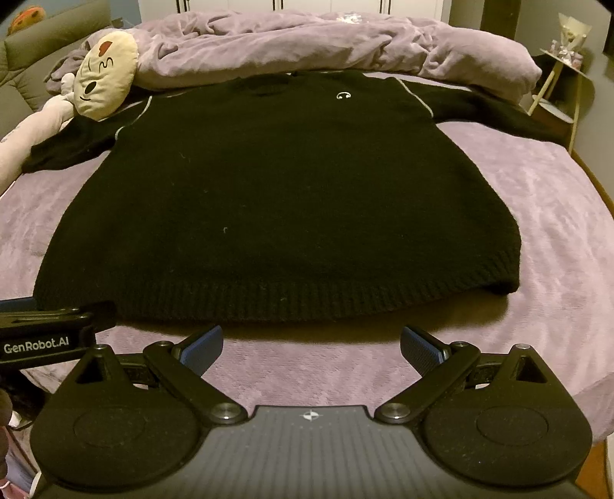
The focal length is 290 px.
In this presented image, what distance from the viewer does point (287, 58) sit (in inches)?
22.97

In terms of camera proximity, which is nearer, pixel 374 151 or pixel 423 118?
pixel 374 151

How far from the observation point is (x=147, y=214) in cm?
29.1

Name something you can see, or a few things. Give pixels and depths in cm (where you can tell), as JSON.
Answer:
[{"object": "side table", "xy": [564, 73]}, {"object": "bunched duvet", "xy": [307, 42], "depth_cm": 56.7}, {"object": "ribbed hem", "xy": [269, 299], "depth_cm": 22.7}]

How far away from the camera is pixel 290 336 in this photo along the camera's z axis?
22.8cm

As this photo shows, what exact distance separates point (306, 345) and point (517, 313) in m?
0.204

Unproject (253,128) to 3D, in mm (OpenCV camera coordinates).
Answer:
(-85, -201, 401)

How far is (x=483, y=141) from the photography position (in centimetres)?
41.7

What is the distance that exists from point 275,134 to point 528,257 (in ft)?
1.221

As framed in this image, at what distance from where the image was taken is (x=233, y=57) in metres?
0.565

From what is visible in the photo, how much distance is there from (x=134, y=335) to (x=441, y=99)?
2.002 ft

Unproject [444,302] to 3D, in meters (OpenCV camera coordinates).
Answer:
(0.122, 0.039, 0.236)

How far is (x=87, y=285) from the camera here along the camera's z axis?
240mm

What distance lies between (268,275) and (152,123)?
42.9cm

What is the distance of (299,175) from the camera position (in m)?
0.322

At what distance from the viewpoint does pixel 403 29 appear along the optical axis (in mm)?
568

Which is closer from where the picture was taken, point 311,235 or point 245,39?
point 311,235

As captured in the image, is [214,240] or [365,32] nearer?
[214,240]
